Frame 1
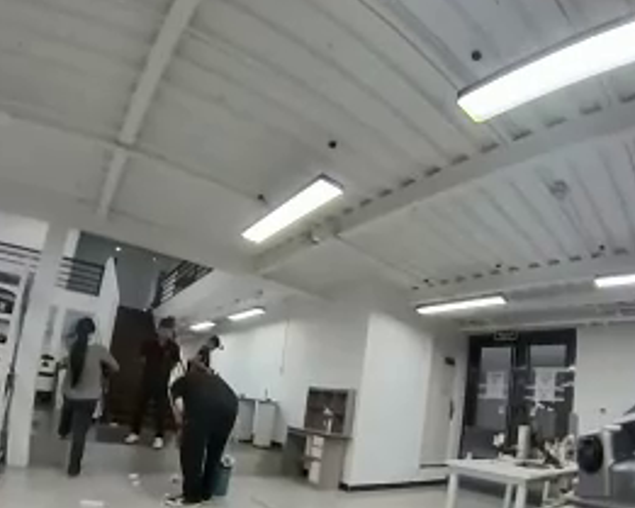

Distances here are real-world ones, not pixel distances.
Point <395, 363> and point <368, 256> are 139cm apart.
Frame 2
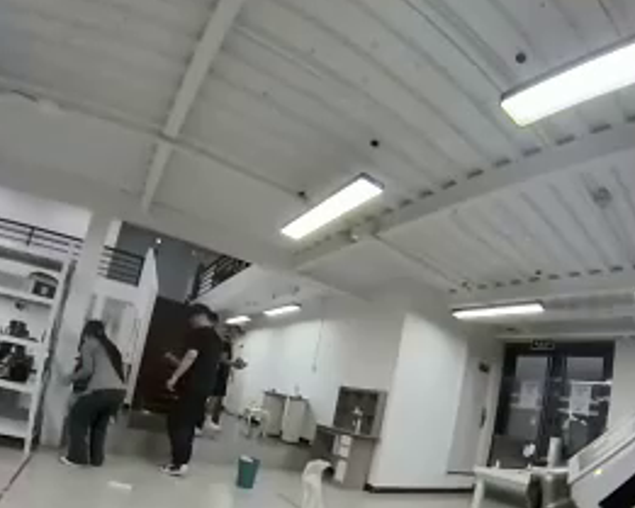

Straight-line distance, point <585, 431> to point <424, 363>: 192cm.
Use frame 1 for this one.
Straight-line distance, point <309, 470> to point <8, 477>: 302cm.
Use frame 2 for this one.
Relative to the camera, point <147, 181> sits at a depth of 317cm.
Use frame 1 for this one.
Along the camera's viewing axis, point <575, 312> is 416cm out.
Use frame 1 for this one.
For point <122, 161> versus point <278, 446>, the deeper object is point <278, 446>.
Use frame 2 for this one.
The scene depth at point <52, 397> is 274cm.
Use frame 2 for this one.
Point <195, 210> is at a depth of 384cm.
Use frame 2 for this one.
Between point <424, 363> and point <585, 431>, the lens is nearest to point <585, 431>.
